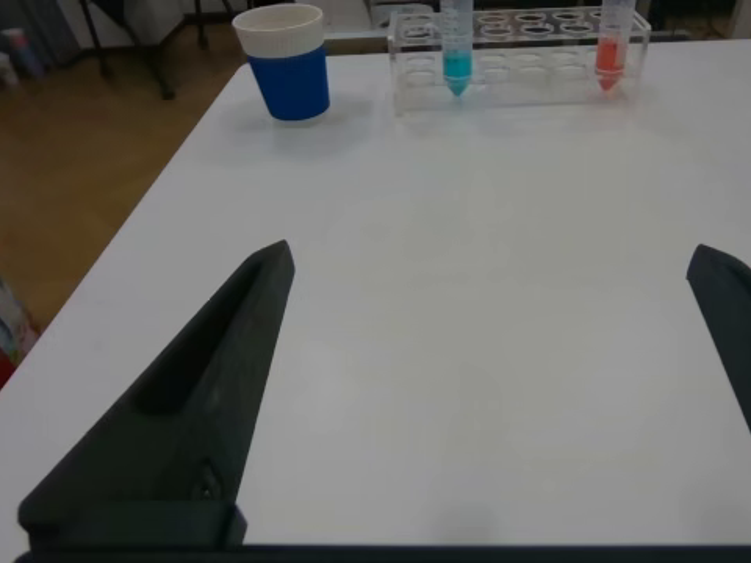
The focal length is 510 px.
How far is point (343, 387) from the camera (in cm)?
27.0
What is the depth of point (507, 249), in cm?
34.7
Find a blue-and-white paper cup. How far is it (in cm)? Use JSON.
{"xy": [280, 30], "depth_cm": 41.3}
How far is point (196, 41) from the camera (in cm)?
281.2
